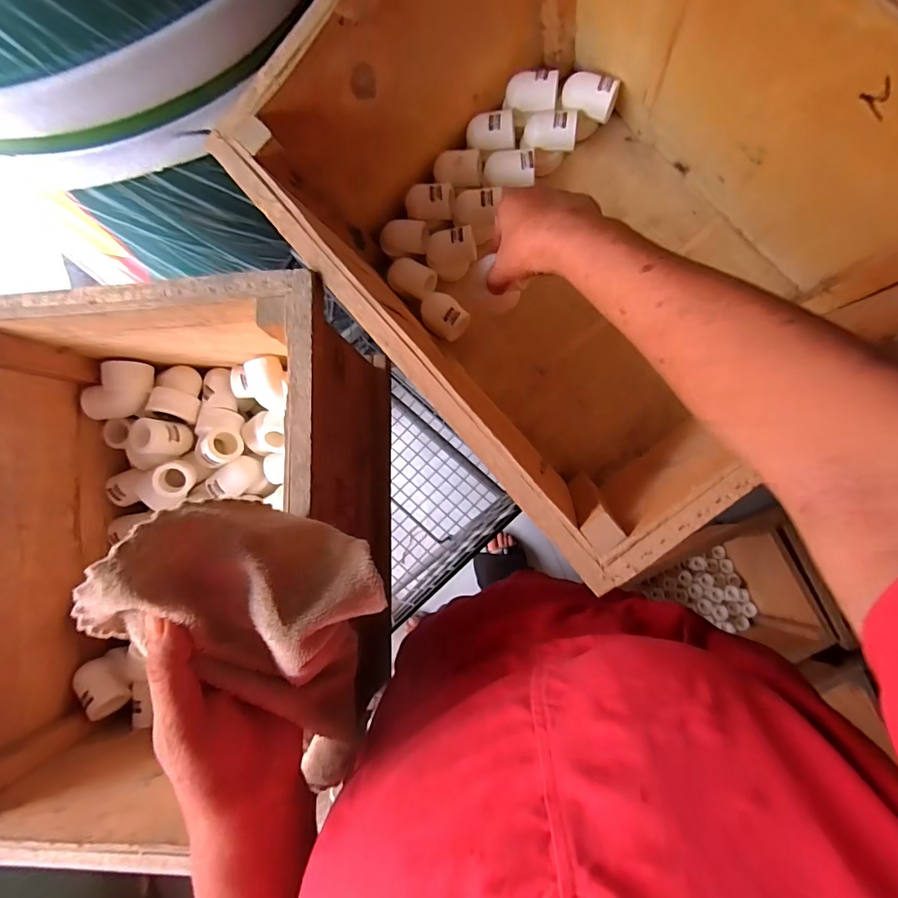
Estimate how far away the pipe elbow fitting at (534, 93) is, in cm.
48.8
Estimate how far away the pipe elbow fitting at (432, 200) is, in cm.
50.1
